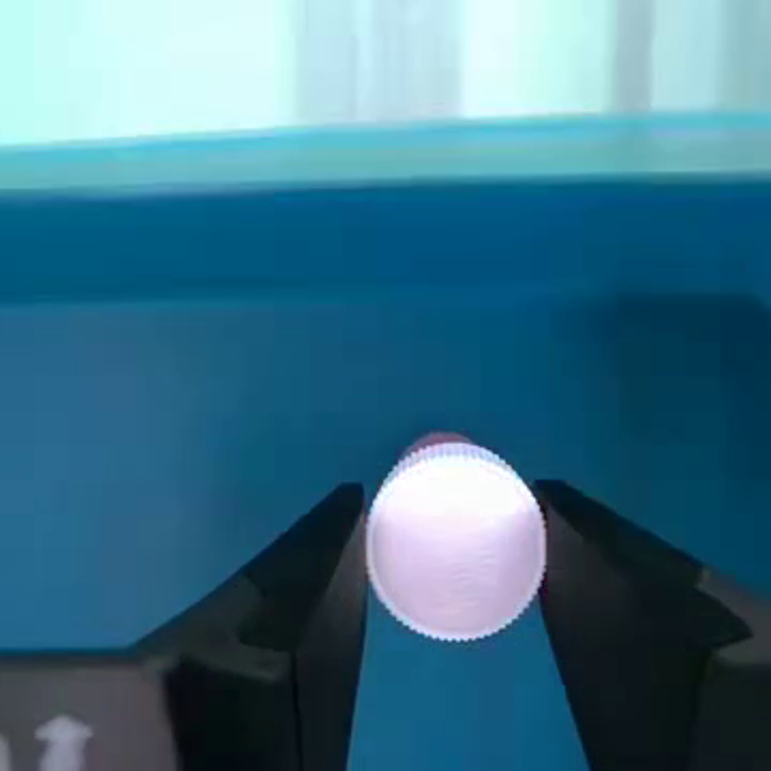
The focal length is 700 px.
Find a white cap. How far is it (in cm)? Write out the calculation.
Pixel: (455, 517)
Opposite edges: (389, 477), (522, 611)
Apparent span = √((522 − 389)² + (611 − 477)²) = 189 px
Physical span ≈ 2.6 cm
Depth = focal length × physical span ÷ apparent span = 700 × 2.6 ÷ 189 = 9.6 cm
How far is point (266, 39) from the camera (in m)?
0.155
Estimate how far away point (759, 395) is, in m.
0.159
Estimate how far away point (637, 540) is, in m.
0.082
